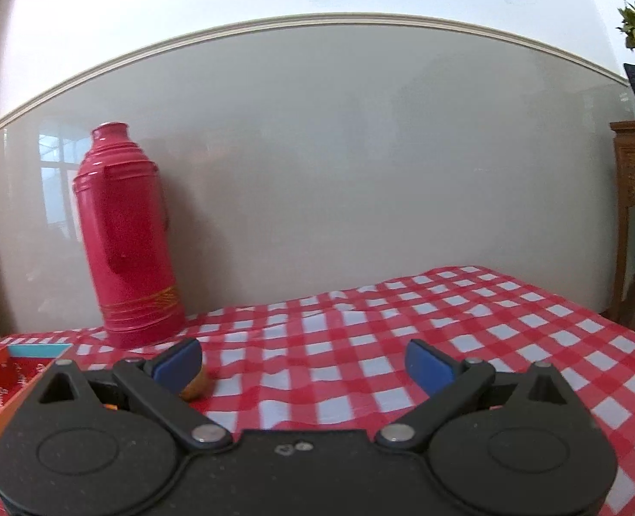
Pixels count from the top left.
Q1. What is the distance between the camera and the spot at pixel 149,186?
A) 44.4 cm
B) 26.4 cm
A1. A

Q2. What distance is the spot at pixel 343,184 from the camera at?
A) 26.5 cm
B) 58.0 cm
C) 85.8 cm
D) 39.2 cm
A2. B

Q3. Find which of the spot at pixel 295,82 and the spot at pixel 147,350 lies farther from the camera.
A) the spot at pixel 295,82
B) the spot at pixel 147,350
A3. A

Q4. whats closer to the camera the spot at pixel 482,381 or the spot at pixel 401,202
A) the spot at pixel 401,202
B) the spot at pixel 482,381
A4. B

Q5. Please tell me the depth of the spot at pixel 171,54 as seen from the camera.
A) 28.9 cm
B) 16.8 cm
C) 49.6 cm
A5. C

Q6. Please give distance of the spot at pixel 295,82 from the spot at pixel 401,202.
A) 30.7 cm
B) 17.2 cm
A6. A

Q7. Give the 3D distance separating the spot at pixel 171,54 and the spot at pixel 343,184.
A) 77.7 cm
B) 137.1 cm
C) 241.9 cm
D) 44.1 cm
A7. D

